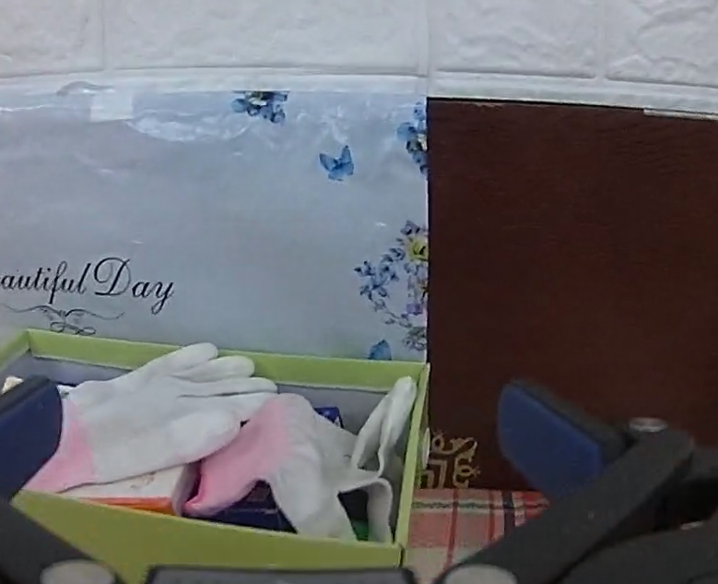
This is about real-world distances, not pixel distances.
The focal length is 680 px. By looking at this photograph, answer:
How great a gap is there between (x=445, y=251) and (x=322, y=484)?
6.04 inches

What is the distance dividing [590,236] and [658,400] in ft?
0.40

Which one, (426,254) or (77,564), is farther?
(426,254)

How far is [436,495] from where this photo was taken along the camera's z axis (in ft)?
1.41

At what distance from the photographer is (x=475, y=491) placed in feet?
1.43

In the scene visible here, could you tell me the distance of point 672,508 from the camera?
83 millimetres

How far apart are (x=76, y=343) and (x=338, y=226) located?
7.89 inches

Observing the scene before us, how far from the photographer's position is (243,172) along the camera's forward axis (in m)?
0.39

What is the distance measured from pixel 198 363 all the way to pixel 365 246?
0.401 ft

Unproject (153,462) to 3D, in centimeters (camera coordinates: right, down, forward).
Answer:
(-10.2, 8.8, 33.1)

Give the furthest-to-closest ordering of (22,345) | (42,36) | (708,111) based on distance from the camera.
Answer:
(22,345)
(42,36)
(708,111)

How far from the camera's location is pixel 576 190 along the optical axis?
0.37m

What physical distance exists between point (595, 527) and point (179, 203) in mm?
364

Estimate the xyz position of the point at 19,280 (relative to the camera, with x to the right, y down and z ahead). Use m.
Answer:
(-0.233, -0.004, 0.434)

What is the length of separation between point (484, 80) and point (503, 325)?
143mm

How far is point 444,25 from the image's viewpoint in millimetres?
371

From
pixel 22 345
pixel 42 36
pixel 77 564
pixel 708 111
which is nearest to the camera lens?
pixel 77 564

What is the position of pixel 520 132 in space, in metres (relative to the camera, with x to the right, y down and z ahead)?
(0.090, -0.086, 0.366)

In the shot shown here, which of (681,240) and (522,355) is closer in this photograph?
(681,240)

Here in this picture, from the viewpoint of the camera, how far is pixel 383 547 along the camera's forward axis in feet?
0.87

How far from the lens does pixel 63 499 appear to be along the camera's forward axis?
0.929 feet

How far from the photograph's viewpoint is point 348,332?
0.41 metres

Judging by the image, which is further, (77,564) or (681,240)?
(681,240)
